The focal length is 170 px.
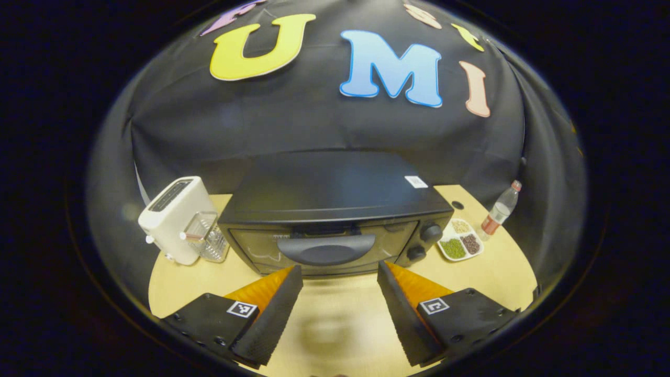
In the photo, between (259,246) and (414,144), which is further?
(414,144)

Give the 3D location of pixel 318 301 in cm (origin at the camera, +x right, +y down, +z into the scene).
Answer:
(-3.1, 21.9, 23.5)

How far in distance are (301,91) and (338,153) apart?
294mm

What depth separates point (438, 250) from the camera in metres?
0.328

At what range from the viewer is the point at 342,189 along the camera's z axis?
8.84 inches

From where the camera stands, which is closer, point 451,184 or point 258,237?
point 258,237

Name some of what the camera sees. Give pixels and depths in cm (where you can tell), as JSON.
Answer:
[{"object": "clear wire-and-glass holder", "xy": [205, 238]}, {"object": "red label", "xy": [491, 225]}, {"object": "white divided dish", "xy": [460, 245], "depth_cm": 31.3}, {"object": "black box-shaped electric oven", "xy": [335, 209], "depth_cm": 18.7}, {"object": "white plastic toaster", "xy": [170, 217]}]

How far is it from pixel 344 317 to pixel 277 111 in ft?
2.018

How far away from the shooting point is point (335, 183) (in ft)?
0.779

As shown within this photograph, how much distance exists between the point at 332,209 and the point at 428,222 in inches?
5.02

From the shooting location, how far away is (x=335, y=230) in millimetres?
180

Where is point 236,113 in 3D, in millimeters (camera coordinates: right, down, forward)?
(-326, -292, 419)

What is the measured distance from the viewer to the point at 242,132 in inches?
18.31

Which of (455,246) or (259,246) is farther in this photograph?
(455,246)

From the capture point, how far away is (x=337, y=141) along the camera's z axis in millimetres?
537

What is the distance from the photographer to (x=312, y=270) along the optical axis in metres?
0.250

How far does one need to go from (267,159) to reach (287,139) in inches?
8.65

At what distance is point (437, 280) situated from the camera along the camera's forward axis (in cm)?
25.6
